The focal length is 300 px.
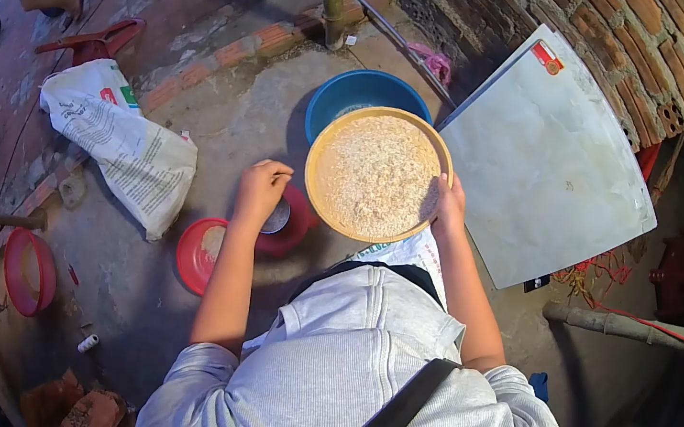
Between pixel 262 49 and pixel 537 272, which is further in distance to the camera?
pixel 262 49

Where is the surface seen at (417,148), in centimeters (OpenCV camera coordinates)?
(14.5, -12.1, 54.1)

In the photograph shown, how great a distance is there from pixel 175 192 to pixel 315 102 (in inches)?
22.41

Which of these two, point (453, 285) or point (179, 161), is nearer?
point (453, 285)

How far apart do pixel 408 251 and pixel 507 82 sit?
585 millimetres

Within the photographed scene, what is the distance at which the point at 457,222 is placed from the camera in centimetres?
44.8

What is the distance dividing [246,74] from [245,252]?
88.3 centimetres

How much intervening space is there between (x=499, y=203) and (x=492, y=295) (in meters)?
0.36

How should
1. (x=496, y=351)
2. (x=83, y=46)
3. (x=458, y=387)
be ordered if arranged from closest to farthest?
1. (x=458, y=387)
2. (x=496, y=351)
3. (x=83, y=46)

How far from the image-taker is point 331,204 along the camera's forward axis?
21.00 inches

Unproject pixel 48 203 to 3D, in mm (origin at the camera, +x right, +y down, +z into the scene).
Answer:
(-1388, -28, 879)

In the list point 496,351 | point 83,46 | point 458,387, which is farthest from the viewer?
point 83,46

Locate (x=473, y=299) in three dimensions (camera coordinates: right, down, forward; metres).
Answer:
(0.206, 0.133, 0.412)

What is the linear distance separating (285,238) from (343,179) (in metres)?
0.40

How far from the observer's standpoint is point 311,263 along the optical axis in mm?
945

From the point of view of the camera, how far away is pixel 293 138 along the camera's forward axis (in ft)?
3.31

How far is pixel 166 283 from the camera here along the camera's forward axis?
3.056 ft

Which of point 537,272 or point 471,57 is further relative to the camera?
point 471,57

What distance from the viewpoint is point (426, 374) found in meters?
0.23

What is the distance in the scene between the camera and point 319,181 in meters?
0.55

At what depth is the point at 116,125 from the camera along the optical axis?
0.77m

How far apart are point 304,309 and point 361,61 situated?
1.01 meters

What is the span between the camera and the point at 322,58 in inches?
41.98
